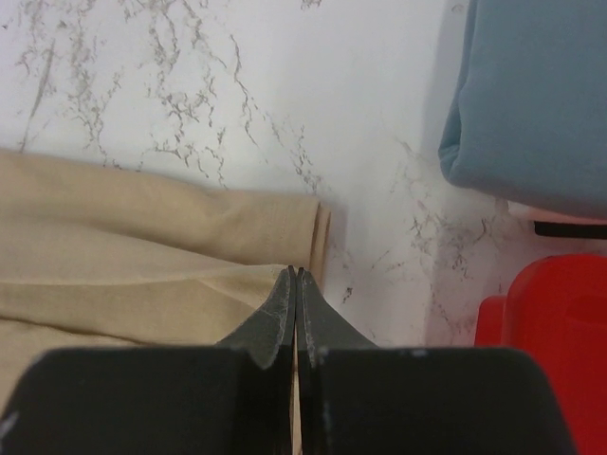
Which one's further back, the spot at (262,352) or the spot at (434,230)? the spot at (434,230)
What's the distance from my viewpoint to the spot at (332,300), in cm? ~19.7 cm
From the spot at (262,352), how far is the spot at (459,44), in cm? ~21.6 cm
